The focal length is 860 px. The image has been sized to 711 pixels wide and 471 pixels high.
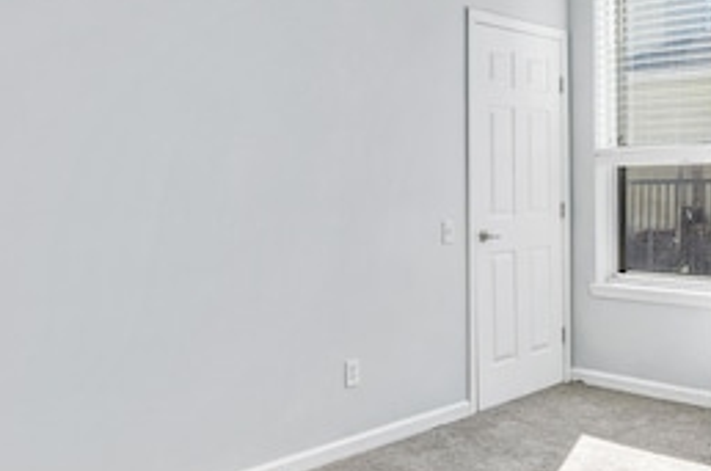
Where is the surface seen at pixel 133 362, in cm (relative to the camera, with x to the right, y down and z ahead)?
(-77, 45, 343)

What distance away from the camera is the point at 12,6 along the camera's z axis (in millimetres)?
3056

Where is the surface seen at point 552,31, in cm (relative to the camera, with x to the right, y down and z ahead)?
(117, -121, 494)

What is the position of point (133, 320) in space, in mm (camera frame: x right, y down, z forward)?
(-767, 297, 3422)

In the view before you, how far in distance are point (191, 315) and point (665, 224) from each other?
108 inches

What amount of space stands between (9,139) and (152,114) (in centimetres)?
51

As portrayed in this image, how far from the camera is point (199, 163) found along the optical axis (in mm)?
3550

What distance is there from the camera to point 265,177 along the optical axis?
3.76 metres

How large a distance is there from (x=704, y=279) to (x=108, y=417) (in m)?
3.09

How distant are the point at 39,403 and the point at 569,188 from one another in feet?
10.1

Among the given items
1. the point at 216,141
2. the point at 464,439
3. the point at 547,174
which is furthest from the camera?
the point at 547,174

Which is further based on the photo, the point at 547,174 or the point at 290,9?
the point at 547,174

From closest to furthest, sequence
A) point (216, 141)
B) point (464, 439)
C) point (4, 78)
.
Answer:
point (4, 78) < point (216, 141) < point (464, 439)

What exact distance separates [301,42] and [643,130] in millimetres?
2165

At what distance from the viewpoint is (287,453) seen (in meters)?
3.90

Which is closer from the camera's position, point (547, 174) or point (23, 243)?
point (23, 243)

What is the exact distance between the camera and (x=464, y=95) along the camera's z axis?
14.8 feet

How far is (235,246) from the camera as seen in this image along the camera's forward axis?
368 centimetres

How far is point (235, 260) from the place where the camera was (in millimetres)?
3683

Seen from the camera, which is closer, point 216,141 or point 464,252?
point 216,141

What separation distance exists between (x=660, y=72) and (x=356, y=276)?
2154mm

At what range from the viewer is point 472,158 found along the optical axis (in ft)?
15.0

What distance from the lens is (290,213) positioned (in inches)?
151
